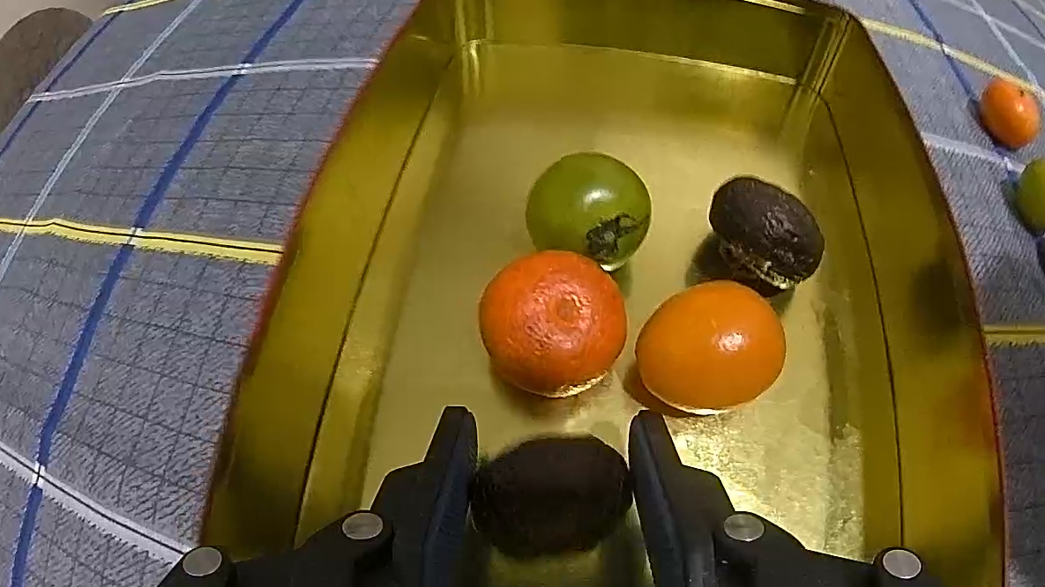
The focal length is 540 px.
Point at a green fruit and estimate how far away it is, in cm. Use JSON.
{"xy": [588, 205], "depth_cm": 14.5}
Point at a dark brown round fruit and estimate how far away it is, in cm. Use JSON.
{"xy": [769, 233], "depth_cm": 14.4}
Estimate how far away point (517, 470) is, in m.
0.102
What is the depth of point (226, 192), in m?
0.190
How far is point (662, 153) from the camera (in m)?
0.198
